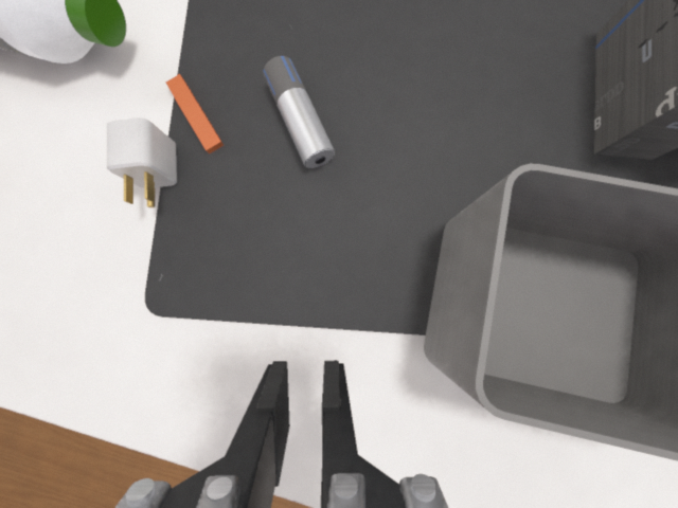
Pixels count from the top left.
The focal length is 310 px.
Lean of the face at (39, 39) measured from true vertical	4°
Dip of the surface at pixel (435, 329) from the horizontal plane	90°
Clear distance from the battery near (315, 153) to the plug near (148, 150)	73 mm
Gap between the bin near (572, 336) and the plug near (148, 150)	177 mm
